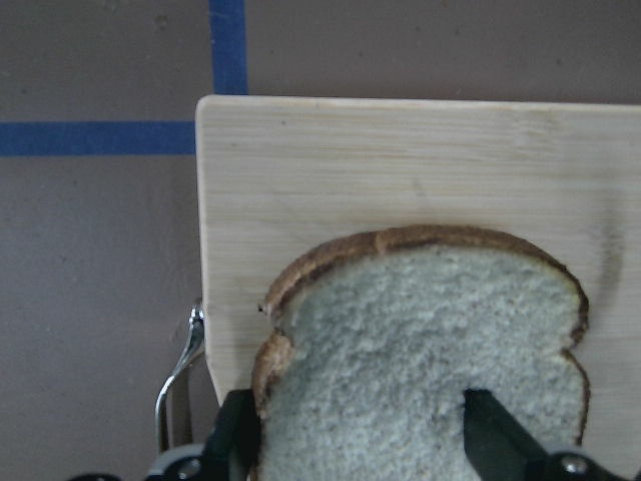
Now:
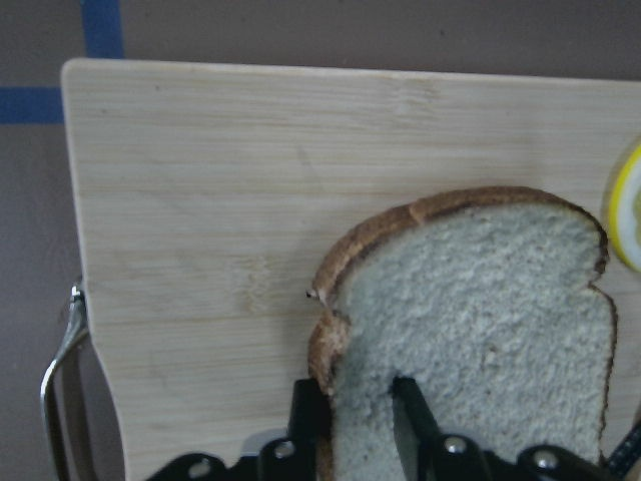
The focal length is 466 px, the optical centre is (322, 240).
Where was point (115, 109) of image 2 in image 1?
[244, 143]
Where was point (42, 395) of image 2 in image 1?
[157, 411]
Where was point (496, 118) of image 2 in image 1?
[618, 150]
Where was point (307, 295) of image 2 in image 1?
moved
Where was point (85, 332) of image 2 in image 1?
[200, 352]
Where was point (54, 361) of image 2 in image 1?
[170, 378]
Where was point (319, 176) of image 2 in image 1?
[434, 208]
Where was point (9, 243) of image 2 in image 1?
[134, 265]
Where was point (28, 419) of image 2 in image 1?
[139, 432]
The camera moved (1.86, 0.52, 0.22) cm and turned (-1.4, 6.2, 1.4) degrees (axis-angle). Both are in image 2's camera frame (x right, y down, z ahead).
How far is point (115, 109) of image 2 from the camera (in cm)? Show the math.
Match in image 1: (244, 143)
Lens distortion: small
Corrected for the turn = (244, 143) rotated by (1.4, -6.2, -1.4) degrees = (188, 131)
Parallax in x = 188 - 115 = 73 px
Pixels from centre = 188 - 322 = -134 px
Depth = (focal length * move right - pixels from centre * move ahead) / parallax = (466 * 1.86 - (-134) * 0.22) / 73 = (866.76 - (-29.48)) / 73 = 896.24 / 73 = 12.3 cm
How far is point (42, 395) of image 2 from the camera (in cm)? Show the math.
Match in image 1: (157, 411)
Lens distortion: small
Corrected for the turn = (157, 411) rotated by (1.4, -6.2, -1.4) degrees = (104, 410)
Parallax in x = 104 - 42 = 62 px
Pixels from centre = 104 - 322 = -218 px
Depth = (focal length * move right - pixels from centre * move ahead) / parallax = (466 * 1.86 - (-218) * 0.22) / 62 = (866.76 - (-47.96)) / 62 = 914.72 / 62 = 14.8 cm
